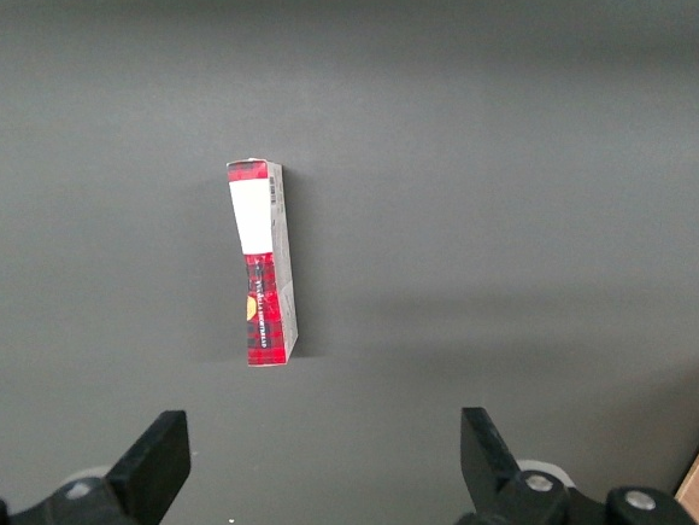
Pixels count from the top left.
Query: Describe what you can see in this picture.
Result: A narrow red and white box with a plaid pattern sits on a plain grey surface, with two black gripper fingers at the bottom and a bit of something tan in the lower right corner.
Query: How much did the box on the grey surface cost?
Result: I can't tell what it cost from the photo.
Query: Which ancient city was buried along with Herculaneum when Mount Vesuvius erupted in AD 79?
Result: Pompeii was buried in that eruption.
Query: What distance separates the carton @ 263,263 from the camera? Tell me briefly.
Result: The camera sees the carton @ 263,263 at a depth of 49.2 cm.
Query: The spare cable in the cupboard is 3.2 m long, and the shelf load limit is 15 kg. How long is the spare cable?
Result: The spare cable is 3.2 m long.
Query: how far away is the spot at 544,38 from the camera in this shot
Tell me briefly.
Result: The estimated depth of the spot at 544,38 from the camera is 49.2 cm.
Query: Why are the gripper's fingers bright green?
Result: The gripper's fingers are black, not bright green.
